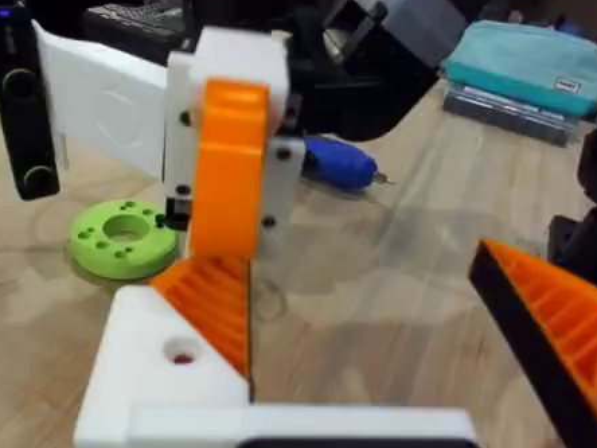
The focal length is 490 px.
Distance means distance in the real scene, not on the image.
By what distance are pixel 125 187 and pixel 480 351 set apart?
35.1cm

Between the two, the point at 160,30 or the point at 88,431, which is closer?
the point at 88,431

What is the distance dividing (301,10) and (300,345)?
22.6 cm

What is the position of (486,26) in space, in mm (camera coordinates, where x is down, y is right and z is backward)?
(-309, 290, -807)

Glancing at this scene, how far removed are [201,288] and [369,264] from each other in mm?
317

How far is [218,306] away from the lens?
0.163m

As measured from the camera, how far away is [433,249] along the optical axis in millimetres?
494

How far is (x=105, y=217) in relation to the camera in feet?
1.317

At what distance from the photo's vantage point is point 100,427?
4.15 inches

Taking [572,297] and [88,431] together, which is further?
[572,297]

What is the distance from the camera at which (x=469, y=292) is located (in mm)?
450

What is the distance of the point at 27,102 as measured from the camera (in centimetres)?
26.3

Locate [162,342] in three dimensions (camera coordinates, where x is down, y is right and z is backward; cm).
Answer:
(3.2, -3.7, -12.8)

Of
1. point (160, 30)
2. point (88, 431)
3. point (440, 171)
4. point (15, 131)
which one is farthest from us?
point (160, 30)

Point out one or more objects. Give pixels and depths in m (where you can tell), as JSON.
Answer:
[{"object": "blue screwdriver", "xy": [338, 159], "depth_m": 0.529}, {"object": "bright green ring disc", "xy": [123, 236]}, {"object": "teal pouch", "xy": [526, 67], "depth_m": 0.782}]

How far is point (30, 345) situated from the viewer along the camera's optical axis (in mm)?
312

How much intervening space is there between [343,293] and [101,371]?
313 mm

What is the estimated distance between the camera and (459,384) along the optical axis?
1.194 feet
